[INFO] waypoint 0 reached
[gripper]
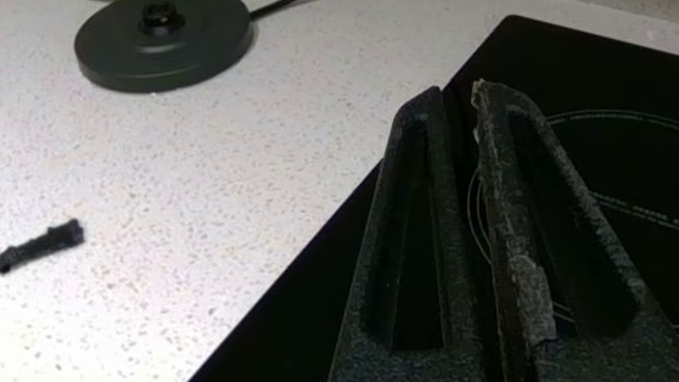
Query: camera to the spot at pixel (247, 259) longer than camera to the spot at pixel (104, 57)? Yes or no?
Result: No
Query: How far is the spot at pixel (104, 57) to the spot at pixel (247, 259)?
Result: About 9.7 inches
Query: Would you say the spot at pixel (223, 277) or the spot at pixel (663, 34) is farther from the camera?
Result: The spot at pixel (663, 34)
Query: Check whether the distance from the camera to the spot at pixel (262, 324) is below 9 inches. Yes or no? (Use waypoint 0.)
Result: No
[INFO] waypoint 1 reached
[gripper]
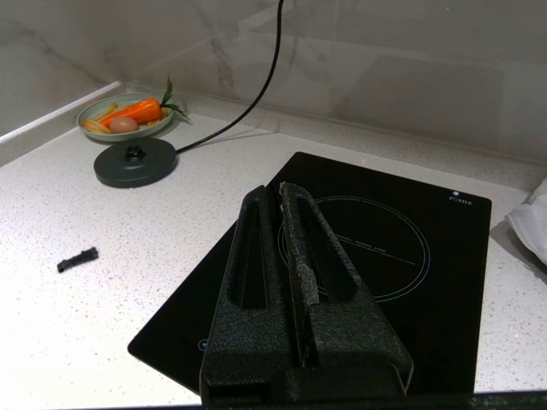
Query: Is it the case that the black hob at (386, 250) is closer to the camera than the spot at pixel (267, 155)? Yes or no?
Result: Yes
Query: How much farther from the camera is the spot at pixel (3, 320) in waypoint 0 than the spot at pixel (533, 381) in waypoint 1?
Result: 4.1 inches
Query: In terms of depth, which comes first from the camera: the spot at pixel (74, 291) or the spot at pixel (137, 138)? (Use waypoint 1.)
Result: The spot at pixel (74, 291)
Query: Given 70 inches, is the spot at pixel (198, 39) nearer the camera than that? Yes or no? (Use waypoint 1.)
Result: Yes
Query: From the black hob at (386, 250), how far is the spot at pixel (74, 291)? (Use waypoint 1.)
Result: About 15.1 inches
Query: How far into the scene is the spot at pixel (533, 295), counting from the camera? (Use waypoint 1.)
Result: About 16.9 inches
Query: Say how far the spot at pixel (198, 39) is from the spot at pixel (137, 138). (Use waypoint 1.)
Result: About 8.8 inches
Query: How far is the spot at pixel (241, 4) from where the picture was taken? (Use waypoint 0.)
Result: About 25.9 inches
